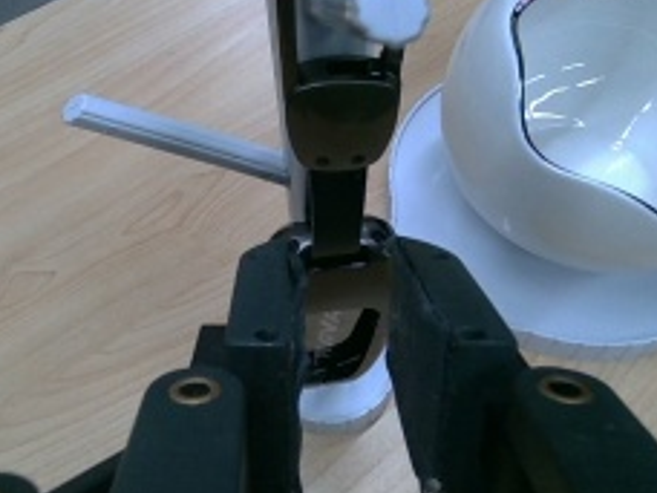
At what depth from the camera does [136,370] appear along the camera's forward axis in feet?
0.873

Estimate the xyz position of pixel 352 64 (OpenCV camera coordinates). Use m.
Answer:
(0.004, -0.031, 0.109)

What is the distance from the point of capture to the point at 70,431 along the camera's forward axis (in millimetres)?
251

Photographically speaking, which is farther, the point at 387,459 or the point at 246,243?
the point at 246,243

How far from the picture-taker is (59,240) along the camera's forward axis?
0.985ft

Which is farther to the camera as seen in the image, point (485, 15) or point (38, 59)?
point (38, 59)

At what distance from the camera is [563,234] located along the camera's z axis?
23.5 cm

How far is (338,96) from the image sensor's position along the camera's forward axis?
0.110 metres

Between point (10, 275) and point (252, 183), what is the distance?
0.127 meters

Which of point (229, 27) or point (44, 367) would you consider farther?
point (229, 27)

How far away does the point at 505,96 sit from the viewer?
0.727 ft

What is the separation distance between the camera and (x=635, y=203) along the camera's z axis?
213 mm

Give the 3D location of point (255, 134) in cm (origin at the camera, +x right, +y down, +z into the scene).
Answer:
(-4.1, -6.1, 33.9)

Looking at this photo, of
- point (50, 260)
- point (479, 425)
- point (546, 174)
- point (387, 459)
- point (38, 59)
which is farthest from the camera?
point (38, 59)

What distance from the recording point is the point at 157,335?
275 millimetres

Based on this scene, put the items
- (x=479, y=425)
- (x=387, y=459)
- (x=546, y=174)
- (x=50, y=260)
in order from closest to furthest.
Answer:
(x=479, y=425) → (x=546, y=174) → (x=387, y=459) → (x=50, y=260)

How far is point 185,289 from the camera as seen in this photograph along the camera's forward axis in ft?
0.944

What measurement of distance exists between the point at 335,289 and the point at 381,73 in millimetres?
54

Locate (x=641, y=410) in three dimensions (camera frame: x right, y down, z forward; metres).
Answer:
(0.127, 0.067, 0.264)

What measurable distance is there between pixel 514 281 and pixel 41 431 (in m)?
0.211

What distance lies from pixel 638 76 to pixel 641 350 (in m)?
0.124

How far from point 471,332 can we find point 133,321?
227mm

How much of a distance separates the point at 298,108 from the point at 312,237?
0.030m
